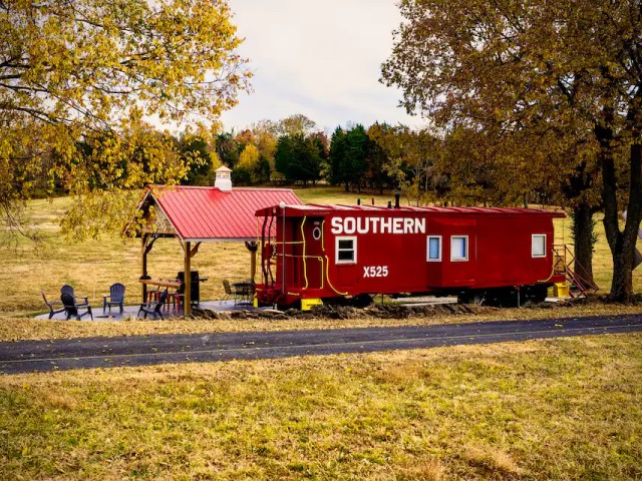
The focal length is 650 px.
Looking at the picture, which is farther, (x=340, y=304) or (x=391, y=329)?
(x=340, y=304)

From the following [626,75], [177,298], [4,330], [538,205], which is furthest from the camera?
[538,205]

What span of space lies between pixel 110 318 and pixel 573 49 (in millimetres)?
17129

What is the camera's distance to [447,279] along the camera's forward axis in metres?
21.9

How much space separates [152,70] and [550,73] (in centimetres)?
1315

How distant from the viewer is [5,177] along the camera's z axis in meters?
17.1

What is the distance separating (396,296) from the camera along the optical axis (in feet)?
74.3

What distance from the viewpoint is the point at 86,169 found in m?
15.1

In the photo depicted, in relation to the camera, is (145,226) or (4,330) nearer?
(4,330)

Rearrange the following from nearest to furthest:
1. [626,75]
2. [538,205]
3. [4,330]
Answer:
1. [4,330]
2. [626,75]
3. [538,205]

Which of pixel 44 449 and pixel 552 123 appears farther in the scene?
pixel 552 123

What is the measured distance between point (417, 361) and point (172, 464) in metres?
5.80

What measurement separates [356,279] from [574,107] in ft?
28.2

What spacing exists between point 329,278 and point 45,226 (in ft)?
148

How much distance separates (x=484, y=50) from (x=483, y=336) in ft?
37.1

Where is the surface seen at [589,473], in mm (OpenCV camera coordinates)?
(2858, 2484, 6909)

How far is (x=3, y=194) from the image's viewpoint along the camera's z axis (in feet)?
55.7

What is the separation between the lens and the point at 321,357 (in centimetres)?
1192

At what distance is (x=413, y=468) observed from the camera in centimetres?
680

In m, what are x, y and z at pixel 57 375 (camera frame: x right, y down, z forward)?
(-4.13, 2.11, 10.21)

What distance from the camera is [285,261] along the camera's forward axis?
2072 cm

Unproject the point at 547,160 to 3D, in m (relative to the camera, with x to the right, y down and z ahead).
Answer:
(7.68, -2.71, 22.04)

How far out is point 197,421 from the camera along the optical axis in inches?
319
